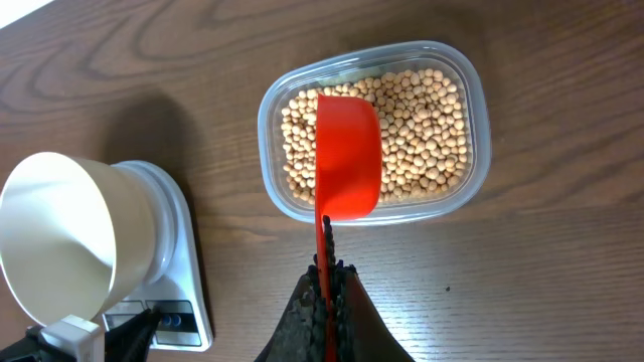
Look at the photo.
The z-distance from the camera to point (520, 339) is 26 centimetres.
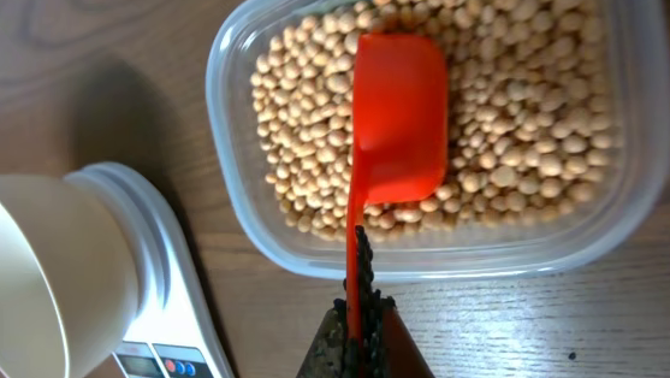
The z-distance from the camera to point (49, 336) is 33 centimetres.
